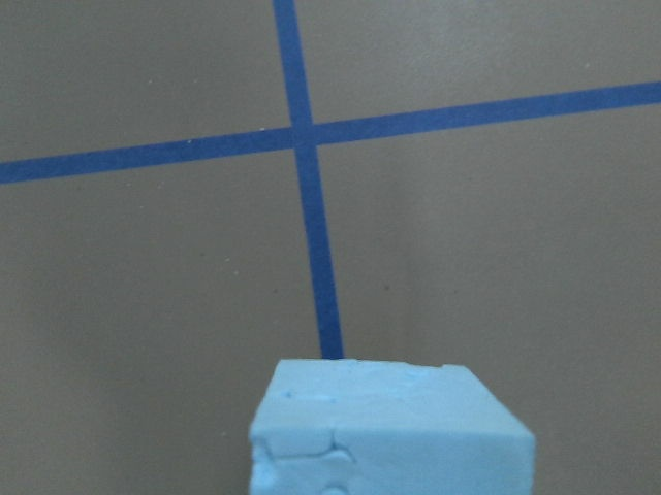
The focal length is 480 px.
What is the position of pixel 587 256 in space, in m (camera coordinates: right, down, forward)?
(0.110, 0.005, 0.205)

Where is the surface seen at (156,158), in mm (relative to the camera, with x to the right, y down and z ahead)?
(-78, -39, 214)

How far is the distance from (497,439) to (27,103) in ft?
0.77

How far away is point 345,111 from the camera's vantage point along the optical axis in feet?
0.70

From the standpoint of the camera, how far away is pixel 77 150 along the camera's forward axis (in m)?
0.22

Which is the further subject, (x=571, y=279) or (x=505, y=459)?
(x=571, y=279)

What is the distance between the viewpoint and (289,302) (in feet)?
0.68

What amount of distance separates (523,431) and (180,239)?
154 millimetres

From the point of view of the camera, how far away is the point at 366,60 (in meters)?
0.21

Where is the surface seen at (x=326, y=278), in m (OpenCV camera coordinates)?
(-0.002, 0.015, 0.208)

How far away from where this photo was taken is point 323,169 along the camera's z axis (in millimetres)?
211

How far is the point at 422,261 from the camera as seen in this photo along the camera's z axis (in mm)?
207

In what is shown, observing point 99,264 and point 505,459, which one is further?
point 99,264

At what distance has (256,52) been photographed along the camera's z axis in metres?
0.22

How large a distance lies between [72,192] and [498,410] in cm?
19.6

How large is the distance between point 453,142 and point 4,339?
8.57 inches

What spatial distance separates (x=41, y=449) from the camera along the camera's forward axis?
0.679 ft

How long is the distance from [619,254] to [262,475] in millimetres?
179

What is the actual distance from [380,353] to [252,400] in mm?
59

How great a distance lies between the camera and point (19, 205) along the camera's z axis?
215 mm
